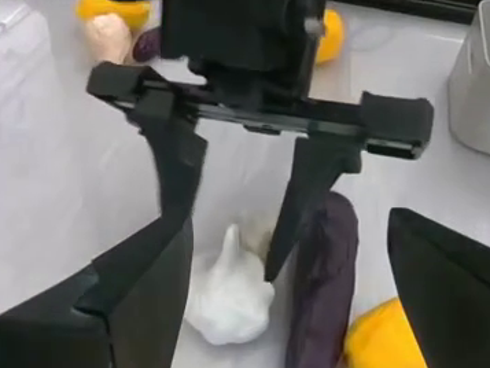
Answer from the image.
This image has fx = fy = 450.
Q1. If I crop a thin strip at a time from the left side, which of the dark purple eggplant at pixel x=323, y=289 or the yellow fruit at pixel x=133, y=17 stays in the picture longer?
A1. the dark purple eggplant

Q2. Suppose the wrist-camera picture is spun 180 degrees. Of the yellow fruit at pixel x=133, y=17 or the dark purple eggplant, which ends up closer to the image's top?
A2. the dark purple eggplant

Q3. To find the dark purple eggplant in a copy of this photo rotated 180 degrees, should you look on the right or left?
A3. left

Q4. To spot the yellow fruit at pixel x=133, y=17 near the end of an edge-to-edge sweep of the photo, should the sweep begin at the right or left edge?
A4. right

Q5. Suppose the dark purple eggplant and the yellow fruit at pixel x=133, y=17 were shifted, keeping their distances from the camera, so it looked straight through both. Which would be in front, the yellow fruit at pixel x=133, y=17 or the dark purple eggplant?
A5. the dark purple eggplant

Q6. If pixels are streamed from the bottom row upward, does the dark purple eggplant arrive after the yellow fruit at pixel x=133, y=17?
A6. no

